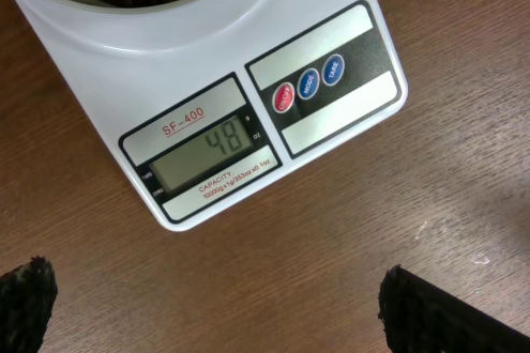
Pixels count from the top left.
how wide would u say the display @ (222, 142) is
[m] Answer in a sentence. The display @ (222, 142) has a width of 0.017 m.
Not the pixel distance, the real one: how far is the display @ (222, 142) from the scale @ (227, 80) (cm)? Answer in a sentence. The straight-line distance between the display @ (222, 142) and the scale @ (227, 80) is 3.1 cm.
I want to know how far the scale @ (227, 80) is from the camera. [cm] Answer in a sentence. Along the camera's viewing axis, the scale @ (227, 80) is 17.2 cm out.
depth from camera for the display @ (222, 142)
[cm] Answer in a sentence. The display @ (222, 142) sits 18.0 cm from the camera.
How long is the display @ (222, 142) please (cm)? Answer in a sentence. The true length of the display @ (222, 142), not its pixel size, is 5.2 cm.
